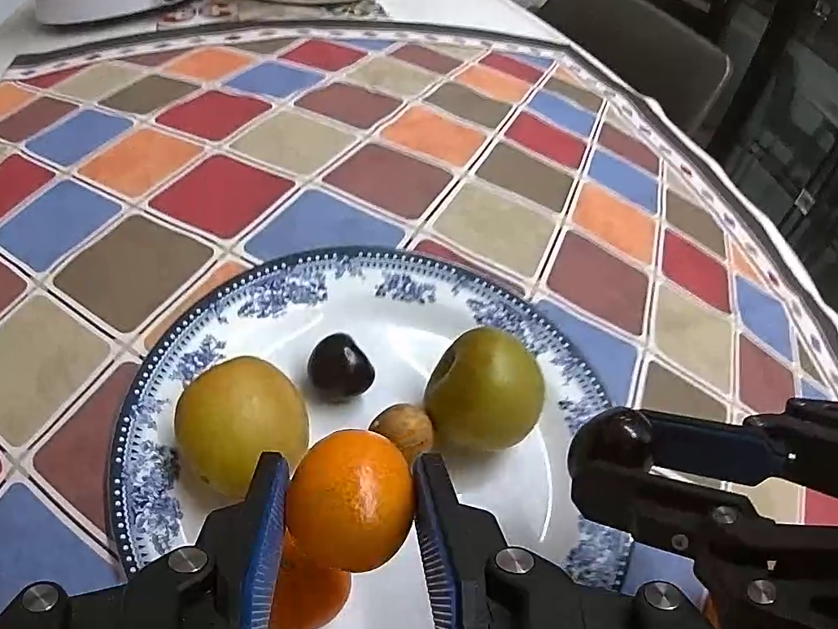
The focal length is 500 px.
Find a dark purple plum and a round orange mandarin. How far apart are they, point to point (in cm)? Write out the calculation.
Dark purple plum: pixel (340, 368), depth ≈ 20.0 cm
Round orange mandarin: pixel (352, 496), depth ≈ 10.3 cm
Difference across the image ≈ 2.3 cm
Depth difference = 20.0 − 10.3 = 9.7 cm
Distance = √(difference across the image² + depth difference²) = √(2.3² + 9.7²) = 10.0 cm
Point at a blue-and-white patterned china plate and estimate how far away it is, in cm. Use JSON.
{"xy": [275, 285], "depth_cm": 23.3}
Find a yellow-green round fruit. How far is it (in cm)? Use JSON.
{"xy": [238, 415], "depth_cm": 15.7}
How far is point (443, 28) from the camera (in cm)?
53.4
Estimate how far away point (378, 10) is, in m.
0.547
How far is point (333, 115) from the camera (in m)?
0.357
